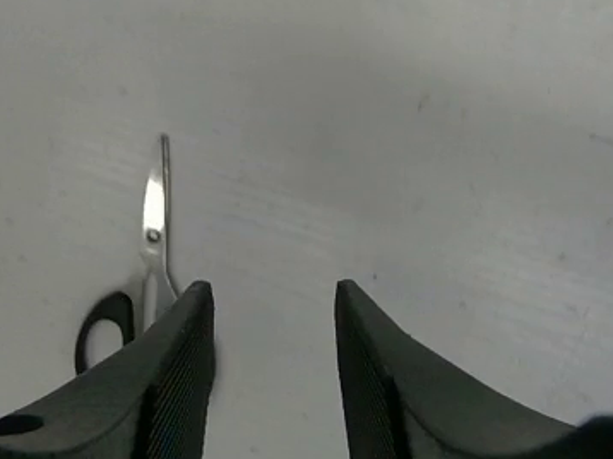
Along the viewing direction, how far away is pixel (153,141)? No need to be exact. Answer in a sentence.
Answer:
Judging by eye, pixel (153,141) is 10 in from the camera.
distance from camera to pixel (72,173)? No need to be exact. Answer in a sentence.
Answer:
In this image, the depth of pixel (72,173) is roughly 10 in.
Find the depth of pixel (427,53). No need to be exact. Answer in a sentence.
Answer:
Measured from the camera, pixel (427,53) is 9 in away.
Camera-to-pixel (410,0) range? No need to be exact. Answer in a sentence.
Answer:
In camera coordinates, pixel (410,0) has a depth of 9 in.
